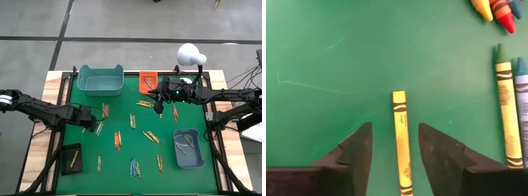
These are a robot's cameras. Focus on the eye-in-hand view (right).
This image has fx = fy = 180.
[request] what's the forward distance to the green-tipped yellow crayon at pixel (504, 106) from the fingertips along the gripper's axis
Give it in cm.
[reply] 1.6 centimetres
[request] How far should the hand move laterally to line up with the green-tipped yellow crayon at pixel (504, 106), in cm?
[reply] 7.6 centimetres right
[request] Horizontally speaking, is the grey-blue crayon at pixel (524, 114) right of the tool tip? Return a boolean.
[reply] True
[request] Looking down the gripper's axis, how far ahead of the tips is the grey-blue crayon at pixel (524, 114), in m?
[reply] 0.014 metres
